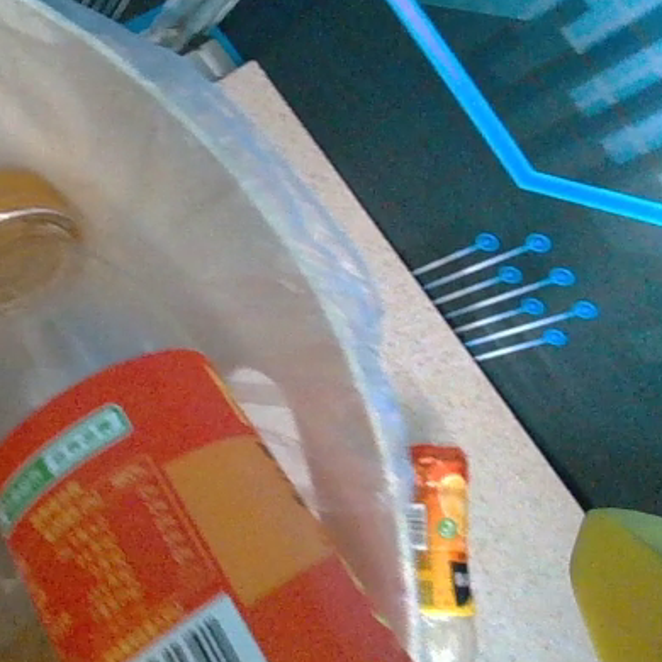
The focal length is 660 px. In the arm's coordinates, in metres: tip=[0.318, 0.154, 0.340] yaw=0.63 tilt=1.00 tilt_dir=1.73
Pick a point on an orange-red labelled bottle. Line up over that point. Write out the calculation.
Orange-red labelled bottle: at (180, 544)
Where the gripper would land: (161, 540)
Error right in the image ≈ 0.004 m
Error up in the image ≈ 0.000 m
Image right, in the arm's axes = (cos(yaw), sin(yaw)) = (cos(0.63), sin(0.63)) = (0.808, 0.589)
Image up, in the arm's axes = (-sin(yaw), cos(yaw)) = (-0.589, 0.808)
Move = error right × image right + error up × image up = 0.004 × (0.808, 0.589) + 0.000 × (-0.589, 0.808) = (0.003, 0.002) m
Goal = tip + move = (0.318, 0.154) + (0.003, 0.002) = (0.321, 0.156) m
Length of the move = √(0.003² + 0.002²) = 0.004 m
Already lined up (within 0.02 m)? 0.004 < 0.02, so yes
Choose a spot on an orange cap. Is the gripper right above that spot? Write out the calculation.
Orange cap: at (0, 238)
Where the gripper would land: (161, 540)
Error right in the image ≈ -0.023 m
Error up in the image ≈ 0.072 m
Image right, in the arm's axes = (cos(yaw), sin(yaw)) = (cos(0.63), sin(0.63)) = (0.808, 0.589)
Image up, in the arm's axes = (-sin(yaw), cos(yaw)) = (-0.589, 0.808)
Move = error right × image right + error up × image up = -0.023 × (0.808, 0.589) + 0.072 × (-0.589, 0.808) = (-0.061, 0.045) m
Goal = tip + move = (0.318, 0.154) + (-0.061, 0.045) = (0.257, 0.199) m
Length of the move = √((-0.061)² + 0.045²) = 0.076 m
Lined up (within 0.02 m)? 0.076 ≥ 0.02, so no
